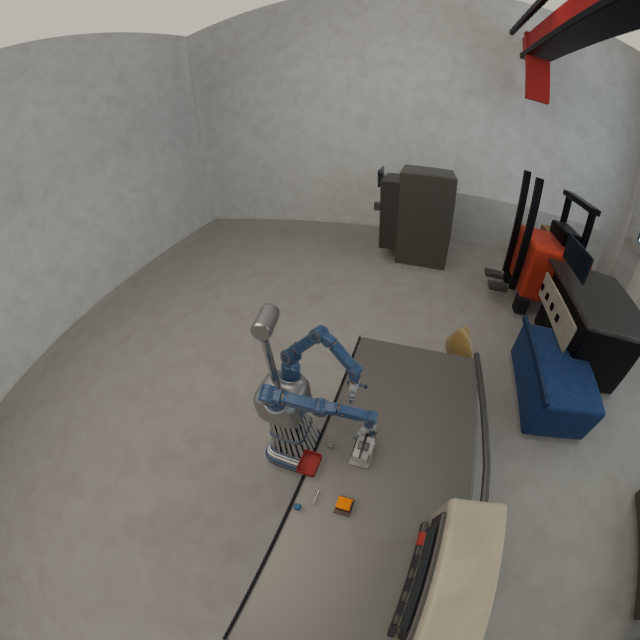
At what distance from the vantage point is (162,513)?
2.03 metres

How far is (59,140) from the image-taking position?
122.68 inches

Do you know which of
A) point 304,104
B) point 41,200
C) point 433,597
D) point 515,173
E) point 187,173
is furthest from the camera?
point 187,173

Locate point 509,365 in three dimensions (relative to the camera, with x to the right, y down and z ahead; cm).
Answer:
(251.7, 60.4, 318.9)

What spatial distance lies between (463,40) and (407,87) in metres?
1.79

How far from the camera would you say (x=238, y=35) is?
14.675ft

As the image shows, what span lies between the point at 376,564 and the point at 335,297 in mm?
3836

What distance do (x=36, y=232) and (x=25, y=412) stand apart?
3302 mm

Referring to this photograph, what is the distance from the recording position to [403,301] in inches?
173.07

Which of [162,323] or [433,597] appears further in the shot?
[162,323]

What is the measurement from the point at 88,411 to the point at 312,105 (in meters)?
7.47

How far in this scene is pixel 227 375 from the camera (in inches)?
134.90

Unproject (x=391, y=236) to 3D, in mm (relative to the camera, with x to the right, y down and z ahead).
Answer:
(1346, -1572, 5111)

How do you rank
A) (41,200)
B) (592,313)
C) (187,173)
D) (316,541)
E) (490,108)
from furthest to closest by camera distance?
(187,173)
(490,108)
(41,200)
(592,313)
(316,541)

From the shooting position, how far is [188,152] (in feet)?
21.67

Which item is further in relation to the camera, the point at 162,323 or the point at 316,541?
the point at 162,323

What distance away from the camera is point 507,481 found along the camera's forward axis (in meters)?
2.06

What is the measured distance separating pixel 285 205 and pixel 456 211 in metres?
4.48

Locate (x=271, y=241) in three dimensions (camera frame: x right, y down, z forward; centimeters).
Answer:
(-115.1, -186.3, 654.4)

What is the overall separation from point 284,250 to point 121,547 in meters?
5.91

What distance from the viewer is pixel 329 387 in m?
3.21

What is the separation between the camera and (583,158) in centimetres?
370.3

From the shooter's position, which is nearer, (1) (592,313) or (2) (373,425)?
(2) (373,425)
